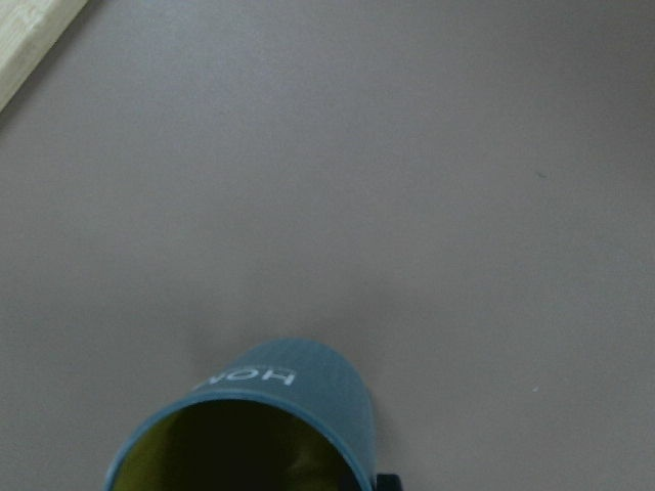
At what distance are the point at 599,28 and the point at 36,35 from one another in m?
0.308

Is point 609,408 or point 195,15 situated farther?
point 195,15

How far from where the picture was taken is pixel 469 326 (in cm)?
24.5

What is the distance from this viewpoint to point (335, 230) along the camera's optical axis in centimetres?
25.5

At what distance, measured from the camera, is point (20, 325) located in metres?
0.262

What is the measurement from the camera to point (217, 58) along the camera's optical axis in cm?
26.7

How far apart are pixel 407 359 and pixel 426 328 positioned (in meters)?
0.019

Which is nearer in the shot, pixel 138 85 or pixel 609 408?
pixel 609 408

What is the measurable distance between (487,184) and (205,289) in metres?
0.162

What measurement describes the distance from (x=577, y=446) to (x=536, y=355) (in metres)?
0.049

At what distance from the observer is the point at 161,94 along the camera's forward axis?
0.268 meters

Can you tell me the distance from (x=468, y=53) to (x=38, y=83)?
24.5cm

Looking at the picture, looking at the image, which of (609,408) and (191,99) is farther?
(191,99)

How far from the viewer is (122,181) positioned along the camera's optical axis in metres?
0.265

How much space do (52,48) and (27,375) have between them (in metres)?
0.187

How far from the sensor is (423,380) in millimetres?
245

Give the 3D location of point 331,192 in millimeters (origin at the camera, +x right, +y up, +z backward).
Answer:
(1, 28, -256)

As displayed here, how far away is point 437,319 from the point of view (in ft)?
0.810

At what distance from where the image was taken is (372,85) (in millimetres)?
260

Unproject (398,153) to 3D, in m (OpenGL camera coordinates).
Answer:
(0.038, 0.049, -0.256)

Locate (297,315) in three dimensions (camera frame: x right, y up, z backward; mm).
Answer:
(-17, -38, -252)
